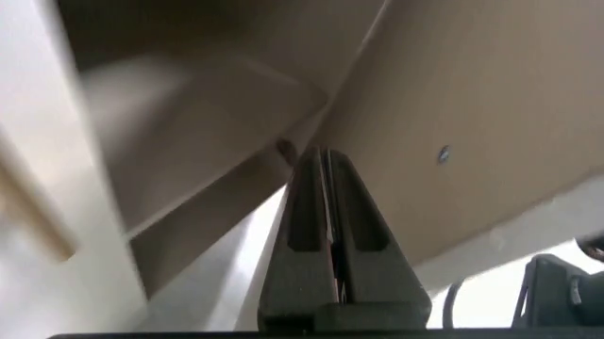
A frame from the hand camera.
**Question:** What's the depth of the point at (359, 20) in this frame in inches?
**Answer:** 18.5 inches

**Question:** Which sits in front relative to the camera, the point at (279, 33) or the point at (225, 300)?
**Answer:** the point at (279, 33)

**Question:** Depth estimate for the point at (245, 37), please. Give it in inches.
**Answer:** 21.6 inches

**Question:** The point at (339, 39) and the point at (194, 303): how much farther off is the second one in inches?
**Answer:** 6.8 inches

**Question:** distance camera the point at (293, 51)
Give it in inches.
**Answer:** 21.3 inches

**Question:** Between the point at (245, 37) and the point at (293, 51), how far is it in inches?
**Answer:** 3.5 inches

